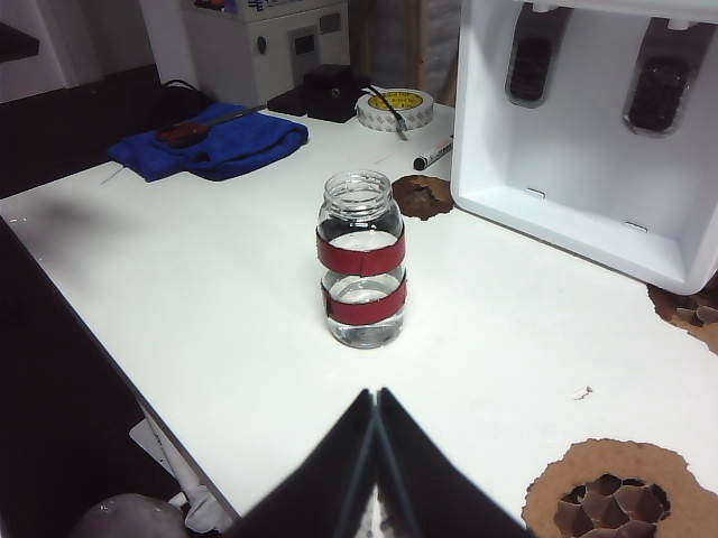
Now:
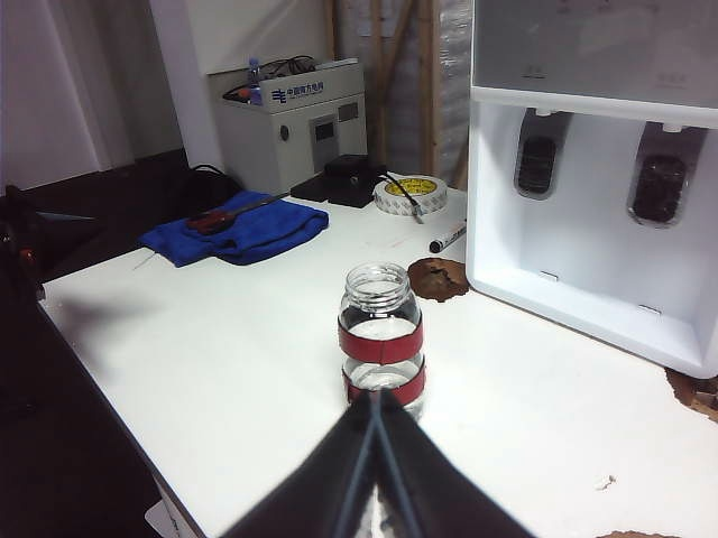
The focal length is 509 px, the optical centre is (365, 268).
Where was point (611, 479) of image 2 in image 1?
[589, 390]
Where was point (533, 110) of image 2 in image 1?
[530, 6]
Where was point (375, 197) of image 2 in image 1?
[357, 112]
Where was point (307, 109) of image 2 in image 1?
[287, 18]
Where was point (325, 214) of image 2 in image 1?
[305, 128]
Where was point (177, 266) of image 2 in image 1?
[148, 180]
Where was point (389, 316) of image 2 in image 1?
[370, 227]
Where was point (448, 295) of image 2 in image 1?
[431, 213]
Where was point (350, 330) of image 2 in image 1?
[330, 241]
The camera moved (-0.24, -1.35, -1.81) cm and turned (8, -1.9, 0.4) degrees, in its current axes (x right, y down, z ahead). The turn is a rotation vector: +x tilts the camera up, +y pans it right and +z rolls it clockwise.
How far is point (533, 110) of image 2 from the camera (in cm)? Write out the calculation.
In image 1: (530, 6)
Lens distortion: small
Corrected for the turn = (530, 6) rotated by (-8, 1.9, -0.4) degrees = (537, 87)
Parallax in y = 87 - 110 = -23 px
Pixels from centre = 87 - 268 = -181 px
Depth = (focal length * move down - pixels from centre * move ahead) / parallax = (509 * (-1.35) - (-181) * (-1.81)) / (-23) = (-687.15 - 327.61) / (-23) = -1014.76 / (-23) = 44.1 cm
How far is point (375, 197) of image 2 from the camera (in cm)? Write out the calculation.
In image 1: (357, 112)
Lens distortion: small
Corrected for the turn = (357, 112) rotated by (-8, 1.9, -0.4) degrees = (373, 187)
Parallax in y = 187 - 197 = -10 px
Pixels from centre = 187 - 268 = -81 px
Depth = (focal length * move down - pixels from centre * move ahead) / parallax = (509 * (-1.35) - (-81) * (-1.81)) / (-10) = (-687.15 - 146.61) / (-10) = -833.76 / (-10) = 83.4 cm
